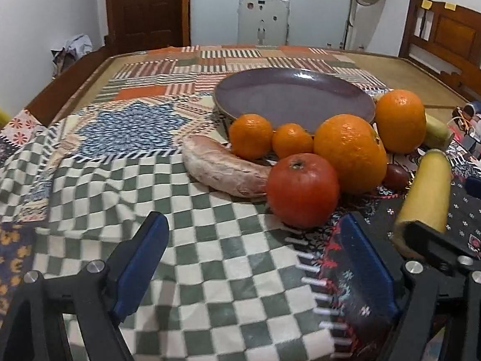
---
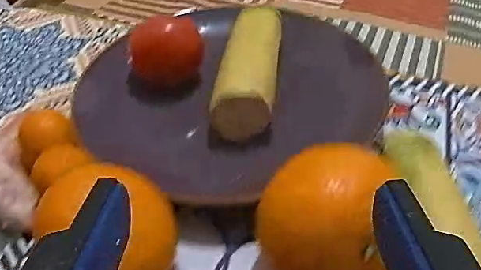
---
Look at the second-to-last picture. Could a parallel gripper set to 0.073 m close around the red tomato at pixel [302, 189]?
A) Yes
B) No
A
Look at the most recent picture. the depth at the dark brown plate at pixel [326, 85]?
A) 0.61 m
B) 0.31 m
B
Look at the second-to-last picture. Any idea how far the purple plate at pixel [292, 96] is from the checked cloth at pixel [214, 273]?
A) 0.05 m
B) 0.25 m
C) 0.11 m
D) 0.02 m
B
